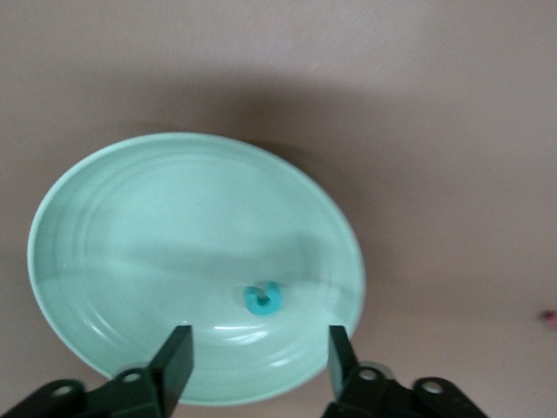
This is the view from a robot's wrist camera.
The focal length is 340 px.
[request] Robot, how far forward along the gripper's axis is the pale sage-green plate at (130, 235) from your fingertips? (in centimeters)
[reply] 5.5
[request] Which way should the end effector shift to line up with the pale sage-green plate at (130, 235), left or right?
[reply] left
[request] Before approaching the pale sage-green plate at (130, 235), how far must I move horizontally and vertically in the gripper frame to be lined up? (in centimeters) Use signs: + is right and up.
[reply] (-8.6, 4.3)
